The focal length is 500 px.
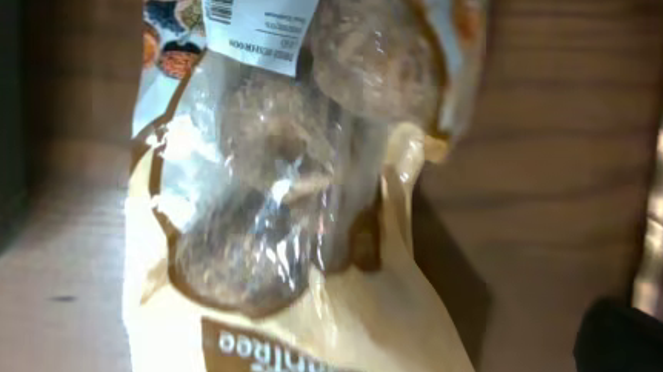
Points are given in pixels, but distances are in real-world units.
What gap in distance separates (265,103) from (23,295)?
0.162m

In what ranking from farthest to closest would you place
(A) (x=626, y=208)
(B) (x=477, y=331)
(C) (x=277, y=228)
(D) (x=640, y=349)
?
(B) (x=477, y=331), (A) (x=626, y=208), (C) (x=277, y=228), (D) (x=640, y=349)

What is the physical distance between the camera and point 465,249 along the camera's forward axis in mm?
203

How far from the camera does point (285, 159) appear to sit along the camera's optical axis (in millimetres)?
160

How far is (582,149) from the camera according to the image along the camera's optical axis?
0.613 ft

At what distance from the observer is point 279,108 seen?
15.5 centimetres

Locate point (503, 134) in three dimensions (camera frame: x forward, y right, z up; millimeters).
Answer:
(186, 62, 19)

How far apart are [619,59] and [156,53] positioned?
6.32 inches

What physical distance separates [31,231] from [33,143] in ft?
0.137

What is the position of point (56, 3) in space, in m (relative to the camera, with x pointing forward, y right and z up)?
(0.176, -0.104, 0.069)

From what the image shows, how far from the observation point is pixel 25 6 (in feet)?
0.582

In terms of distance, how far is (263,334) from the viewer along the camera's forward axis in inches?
7.34

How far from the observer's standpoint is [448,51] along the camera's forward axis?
14.2cm

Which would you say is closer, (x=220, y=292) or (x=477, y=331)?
(x=220, y=292)

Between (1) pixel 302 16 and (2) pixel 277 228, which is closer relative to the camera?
(1) pixel 302 16

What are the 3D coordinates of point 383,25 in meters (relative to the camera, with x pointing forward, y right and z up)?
(0.140, 0.014, 0.045)

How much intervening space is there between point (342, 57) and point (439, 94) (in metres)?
0.031

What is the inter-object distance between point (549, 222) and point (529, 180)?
0.019 m

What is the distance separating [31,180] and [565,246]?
0.220 metres

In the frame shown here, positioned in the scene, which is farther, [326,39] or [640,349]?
[326,39]

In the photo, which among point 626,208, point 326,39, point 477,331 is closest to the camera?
point 326,39

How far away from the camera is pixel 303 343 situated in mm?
176

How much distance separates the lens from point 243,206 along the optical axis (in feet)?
0.561
